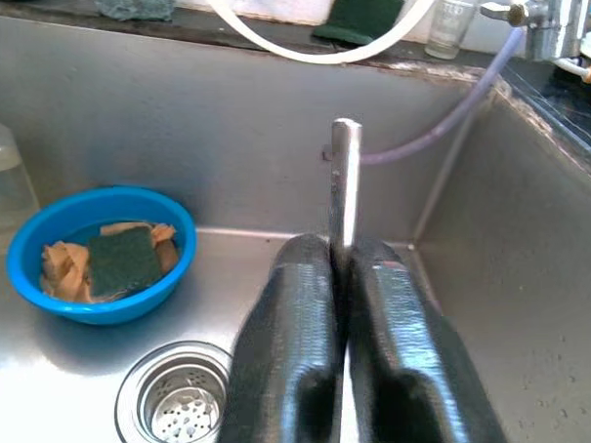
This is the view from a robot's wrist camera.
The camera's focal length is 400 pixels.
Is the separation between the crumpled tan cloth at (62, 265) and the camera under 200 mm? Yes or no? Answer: No.
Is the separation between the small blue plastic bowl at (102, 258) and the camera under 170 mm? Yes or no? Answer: No.
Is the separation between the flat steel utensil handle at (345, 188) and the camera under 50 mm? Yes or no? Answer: No.
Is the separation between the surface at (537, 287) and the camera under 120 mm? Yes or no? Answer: No.
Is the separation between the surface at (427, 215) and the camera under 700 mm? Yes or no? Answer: Yes.
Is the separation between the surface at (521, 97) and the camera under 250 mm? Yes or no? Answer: No.
